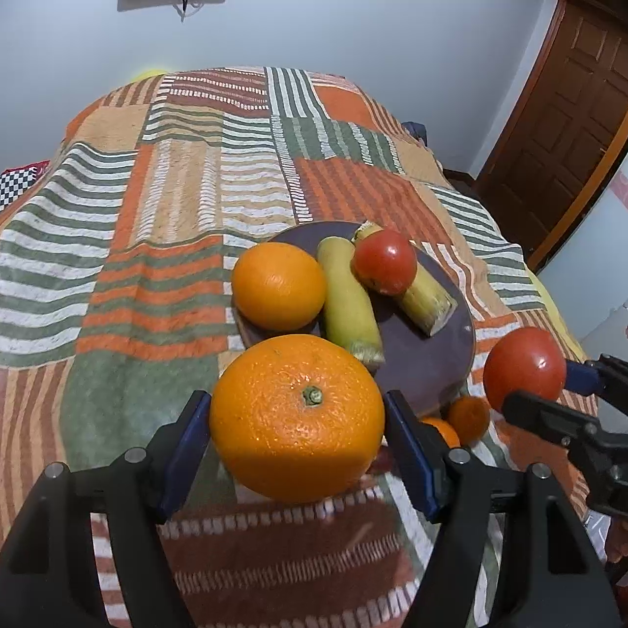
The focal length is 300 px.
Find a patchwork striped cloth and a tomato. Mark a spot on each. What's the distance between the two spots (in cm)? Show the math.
Patchwork striped cloth: at (83, 316), depth ≈ 18.6 cm
Tomato: at (384, 258), depth ≈ 19.5 cm
Gap across the image ≈ 22.3 cm
Depth gap = 19.5 - 18.6 = 0.9 cm
Distance = sqrt(gap across the image^2 + depth gap^2) = sqrt(22.3^2 + 0.9^2) = 22.3 cm
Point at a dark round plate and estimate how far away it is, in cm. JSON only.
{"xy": [430, 369], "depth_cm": 21.1}
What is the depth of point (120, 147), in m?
0.303
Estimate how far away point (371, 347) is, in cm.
18.3
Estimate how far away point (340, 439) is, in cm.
8.9
